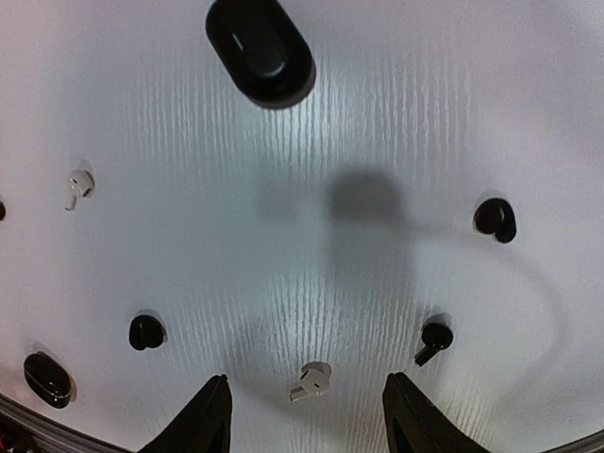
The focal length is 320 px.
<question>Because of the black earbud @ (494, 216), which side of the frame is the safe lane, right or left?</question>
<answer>left</answer>
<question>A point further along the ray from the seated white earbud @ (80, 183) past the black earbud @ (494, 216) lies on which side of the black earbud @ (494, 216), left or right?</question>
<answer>right</answer>
